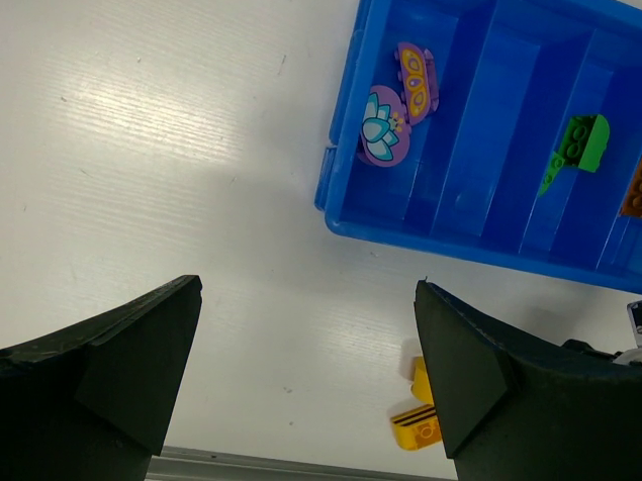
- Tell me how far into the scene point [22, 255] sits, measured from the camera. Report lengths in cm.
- Maybe 32.4 cm.
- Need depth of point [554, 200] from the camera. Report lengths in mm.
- 386 mm.
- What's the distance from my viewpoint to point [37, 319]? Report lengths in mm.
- That's 339 mm.
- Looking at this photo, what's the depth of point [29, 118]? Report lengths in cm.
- 30.2 cm from the camera.
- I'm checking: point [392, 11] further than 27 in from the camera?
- No
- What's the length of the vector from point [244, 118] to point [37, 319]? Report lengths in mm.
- Around 248 mm.
